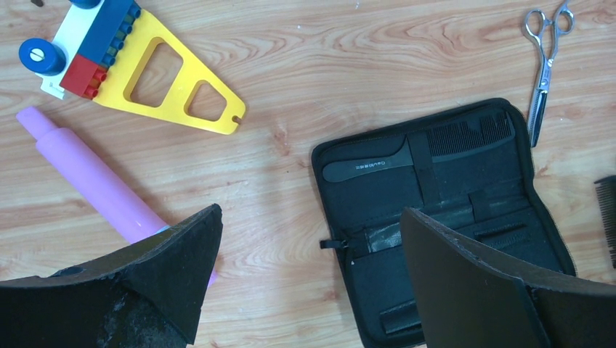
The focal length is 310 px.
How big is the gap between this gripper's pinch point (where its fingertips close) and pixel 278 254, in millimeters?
188

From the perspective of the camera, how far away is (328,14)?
1.045ft

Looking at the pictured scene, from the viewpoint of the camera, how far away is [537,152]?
337 millimetres

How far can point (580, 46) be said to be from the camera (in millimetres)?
336

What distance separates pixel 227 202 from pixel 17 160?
0.21 metres

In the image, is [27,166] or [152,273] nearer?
[152,273]

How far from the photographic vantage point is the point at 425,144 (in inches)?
12.49

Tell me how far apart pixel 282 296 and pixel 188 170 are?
0.530ft

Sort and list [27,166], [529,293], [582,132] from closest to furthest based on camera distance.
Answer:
[529,293]
[27,166]
[582,132]

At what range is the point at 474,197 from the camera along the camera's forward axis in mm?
325

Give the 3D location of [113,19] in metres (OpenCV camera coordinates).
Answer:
(-0.171, -0.135, 0.265)

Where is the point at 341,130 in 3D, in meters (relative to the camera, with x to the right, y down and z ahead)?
(0.028, -0.047, 0.323)

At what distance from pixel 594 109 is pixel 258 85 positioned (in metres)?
0.36

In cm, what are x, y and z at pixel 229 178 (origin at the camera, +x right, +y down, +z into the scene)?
(-8.5, 0.2, 31.8)

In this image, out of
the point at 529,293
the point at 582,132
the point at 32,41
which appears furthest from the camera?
the point at 582,132

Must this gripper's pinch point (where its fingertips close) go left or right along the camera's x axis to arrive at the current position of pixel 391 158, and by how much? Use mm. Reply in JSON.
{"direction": "right", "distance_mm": 80}

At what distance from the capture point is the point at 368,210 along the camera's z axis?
1.047 ft

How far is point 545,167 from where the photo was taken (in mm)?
338

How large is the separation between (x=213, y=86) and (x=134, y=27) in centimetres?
8.6

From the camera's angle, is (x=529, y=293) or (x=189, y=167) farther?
(x=189, y=167)

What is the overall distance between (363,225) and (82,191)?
26.5cm

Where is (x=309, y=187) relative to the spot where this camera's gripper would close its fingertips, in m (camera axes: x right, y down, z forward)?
(-0.003, -0.007, 0.174)

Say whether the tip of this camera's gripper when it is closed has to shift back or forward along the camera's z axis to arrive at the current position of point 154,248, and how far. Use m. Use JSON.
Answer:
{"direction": "back", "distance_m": 0.058}

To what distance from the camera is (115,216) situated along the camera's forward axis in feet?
0.92

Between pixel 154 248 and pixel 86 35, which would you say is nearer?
pixel 154 248

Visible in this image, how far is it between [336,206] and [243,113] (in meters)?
0.13

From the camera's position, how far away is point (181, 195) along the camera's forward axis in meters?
0.32
